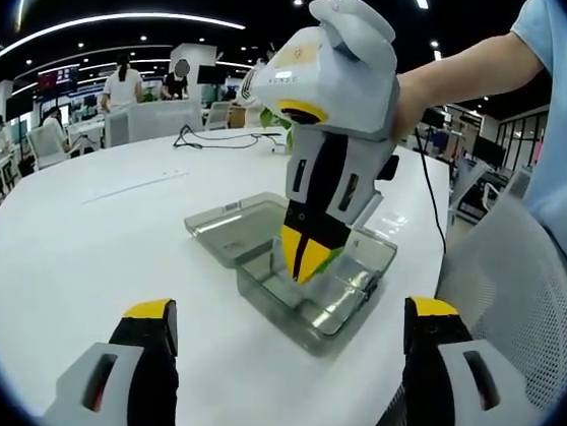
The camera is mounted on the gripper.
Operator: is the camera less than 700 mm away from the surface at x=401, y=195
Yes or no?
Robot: Yes
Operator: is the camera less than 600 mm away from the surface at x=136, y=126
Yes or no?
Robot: No
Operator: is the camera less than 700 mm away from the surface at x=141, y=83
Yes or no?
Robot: No
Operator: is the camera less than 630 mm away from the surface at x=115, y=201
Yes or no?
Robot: Yes
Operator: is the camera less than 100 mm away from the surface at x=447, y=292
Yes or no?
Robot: No
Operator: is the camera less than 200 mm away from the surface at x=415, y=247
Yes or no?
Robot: No
